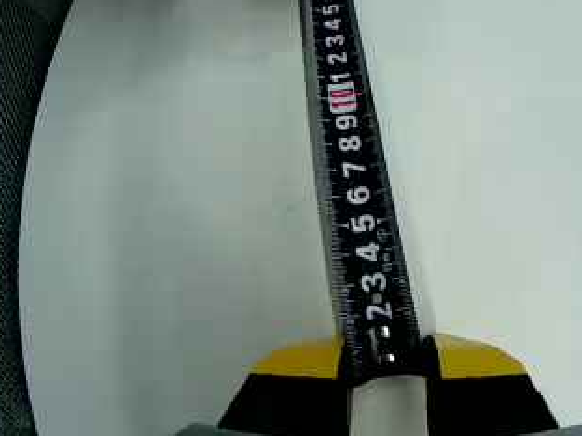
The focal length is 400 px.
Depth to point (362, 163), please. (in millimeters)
136 millimeters.
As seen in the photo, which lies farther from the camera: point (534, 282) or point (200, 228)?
Point (200, 228).
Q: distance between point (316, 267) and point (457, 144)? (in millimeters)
72 millimeters.
